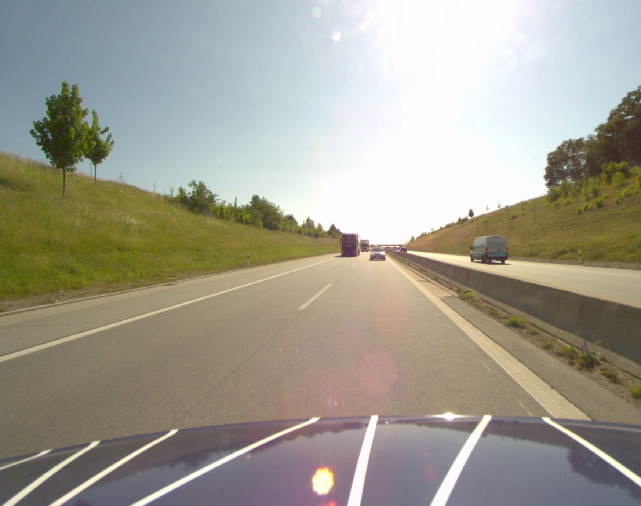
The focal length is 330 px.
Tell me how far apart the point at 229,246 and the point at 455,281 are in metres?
25.6

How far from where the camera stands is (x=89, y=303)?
12836mm

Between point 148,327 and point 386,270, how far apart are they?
16177mm

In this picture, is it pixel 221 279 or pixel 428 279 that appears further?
pixel 221 279

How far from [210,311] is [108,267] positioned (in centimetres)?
1008

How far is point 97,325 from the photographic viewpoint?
8.82m

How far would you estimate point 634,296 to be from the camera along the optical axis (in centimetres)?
894

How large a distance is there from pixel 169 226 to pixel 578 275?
2904 cm

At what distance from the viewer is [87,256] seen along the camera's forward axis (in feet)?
57.8

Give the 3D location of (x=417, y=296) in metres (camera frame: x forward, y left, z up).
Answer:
(10.66, -3.27, -1.42)

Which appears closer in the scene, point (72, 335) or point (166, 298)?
point (72, 335)

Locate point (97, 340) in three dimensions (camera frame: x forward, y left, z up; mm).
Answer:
(7361, 4212, -1698)

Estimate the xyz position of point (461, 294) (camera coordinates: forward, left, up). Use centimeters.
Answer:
(1007, -456, -133)

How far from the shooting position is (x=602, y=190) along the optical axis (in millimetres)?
50943

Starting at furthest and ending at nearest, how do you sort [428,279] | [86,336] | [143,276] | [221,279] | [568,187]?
[568,187] → [221,279] → [143,276] → [428,279] → [86,336]

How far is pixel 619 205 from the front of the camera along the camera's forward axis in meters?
36.4

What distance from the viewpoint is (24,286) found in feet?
42.6

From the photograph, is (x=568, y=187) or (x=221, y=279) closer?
(x=221, y=279)

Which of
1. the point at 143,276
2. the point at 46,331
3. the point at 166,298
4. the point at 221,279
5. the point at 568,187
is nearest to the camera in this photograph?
the point at 46,331

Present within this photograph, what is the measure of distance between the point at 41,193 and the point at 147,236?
5.58 metres

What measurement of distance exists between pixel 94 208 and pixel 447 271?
2232 cm

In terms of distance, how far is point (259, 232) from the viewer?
52018 millimetres

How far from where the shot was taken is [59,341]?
752 centimetres
